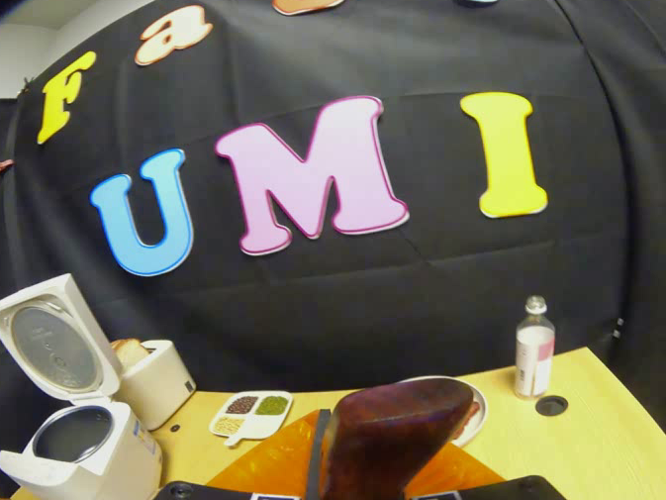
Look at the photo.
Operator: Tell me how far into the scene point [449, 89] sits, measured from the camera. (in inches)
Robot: Approximately 21.6 inches.
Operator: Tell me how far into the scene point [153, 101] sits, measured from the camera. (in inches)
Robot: Approximately 24.9 inches.
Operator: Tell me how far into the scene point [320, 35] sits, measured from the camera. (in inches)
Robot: Approximately 22.1 inches.
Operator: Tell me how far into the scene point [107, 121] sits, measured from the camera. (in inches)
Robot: Approximately 25.6 inches.
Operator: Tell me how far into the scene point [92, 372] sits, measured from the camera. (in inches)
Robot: Approximately 14.5 inches.
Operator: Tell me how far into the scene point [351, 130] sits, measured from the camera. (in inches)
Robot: Approximately 23.3 inches.
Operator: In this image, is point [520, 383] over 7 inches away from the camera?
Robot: Yes.
